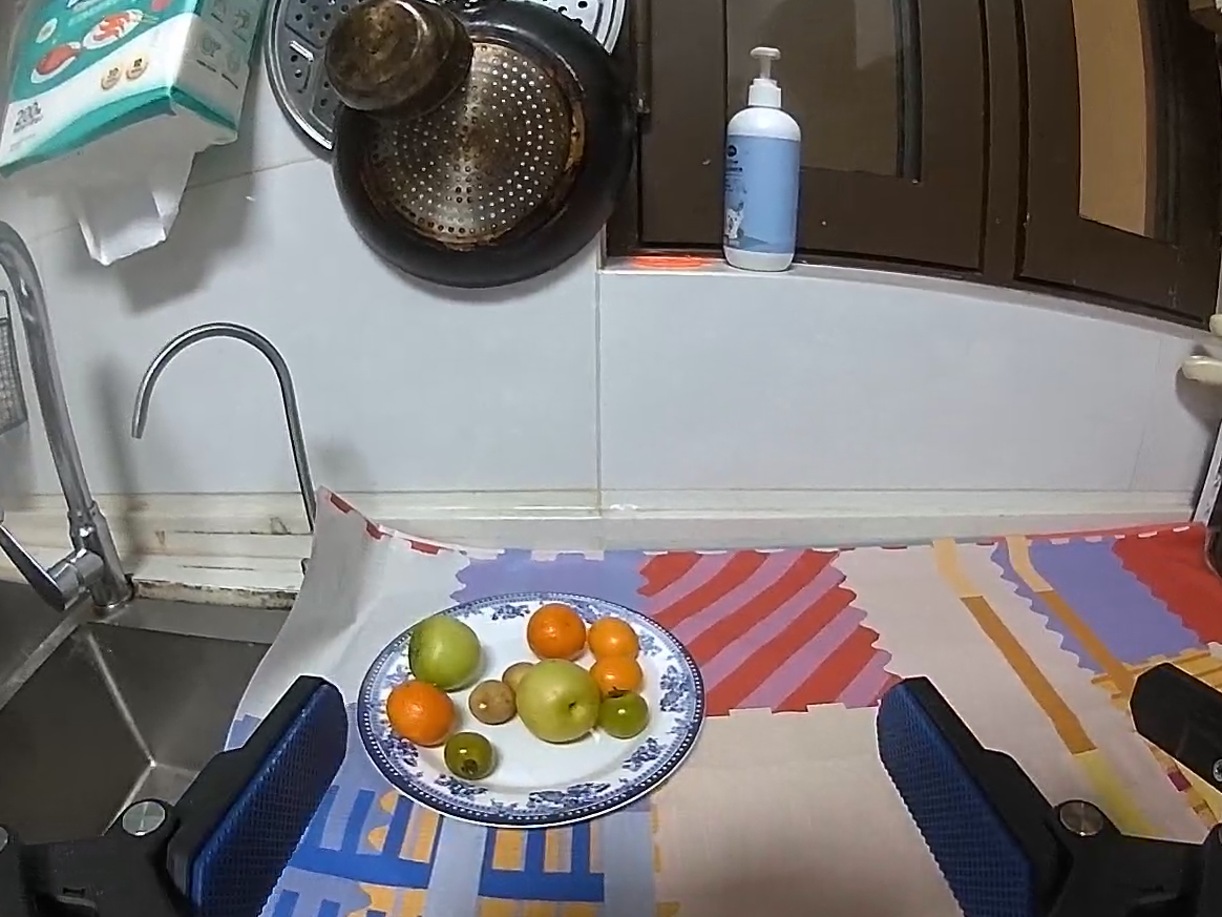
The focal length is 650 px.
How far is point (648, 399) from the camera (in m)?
0.52
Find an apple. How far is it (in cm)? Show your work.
Location: (557, 702)
Edge pixels: (530, 670), (586, 732)
Size in the image = √((586 − 530)² + (732 − 670)²) = 84 px
Actual size ≈ 4.8 cm
Depth = focal length × actual size / size in the image = 650 × 4.8 / 84 = 37.1 cm
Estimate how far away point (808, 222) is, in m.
0.52
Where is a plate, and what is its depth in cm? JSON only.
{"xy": [541, 783], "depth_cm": 33.4}
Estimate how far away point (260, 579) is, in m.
0.53
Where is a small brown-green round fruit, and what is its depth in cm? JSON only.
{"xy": [493, 702], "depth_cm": 37.3}
